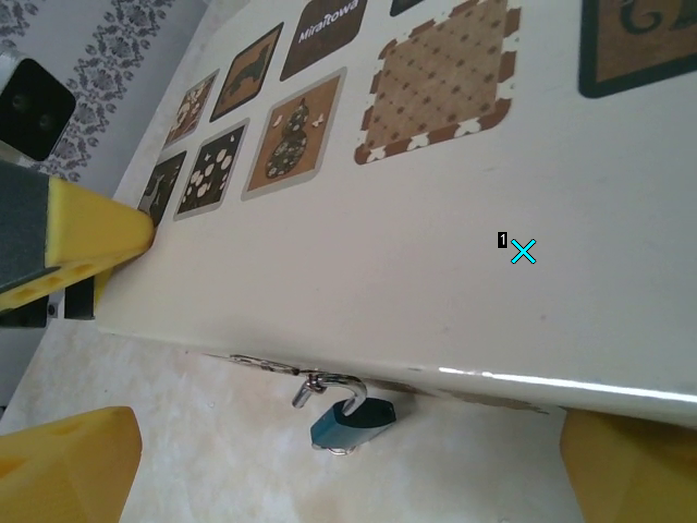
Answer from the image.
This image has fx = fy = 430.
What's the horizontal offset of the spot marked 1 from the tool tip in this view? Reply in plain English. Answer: 2.7 cm right, approximately.
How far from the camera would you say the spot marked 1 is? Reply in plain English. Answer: It's 6.7 cm away.
